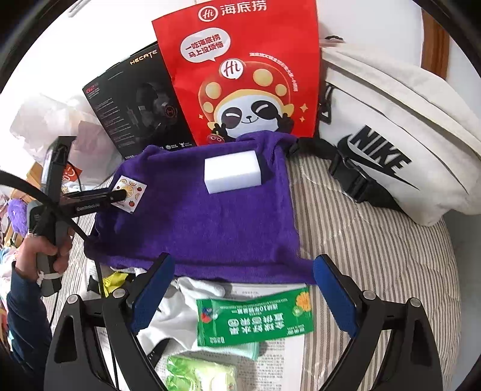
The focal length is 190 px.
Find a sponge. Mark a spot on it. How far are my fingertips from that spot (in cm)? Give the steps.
Where the fingertips would meet: at (246, 255), depth ≈ 12.9 cm
Sponge: at (231, 171), depth ≈ 26.0 cm
Ahead = object depth - fingertip depth = 26.0 - 12.9 = 13.1 cm
Right of the fingertips ≈ -1.9 cm
Down from the fingertips ≈ -8.3 cm
Straight-line distance = √(ahead² + right² + down²) = √(13.1² + (-1.9)² + (-8.3)²) = 15.6 cm
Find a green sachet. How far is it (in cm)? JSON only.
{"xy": [255, 319], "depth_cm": 16.6}
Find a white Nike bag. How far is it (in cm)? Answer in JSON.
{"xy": [391, 144], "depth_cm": 17.4}
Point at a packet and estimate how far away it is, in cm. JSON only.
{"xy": [132, 192], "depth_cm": 31.0}
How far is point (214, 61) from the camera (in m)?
0.207
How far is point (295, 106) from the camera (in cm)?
25.3
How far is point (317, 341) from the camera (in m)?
0.150
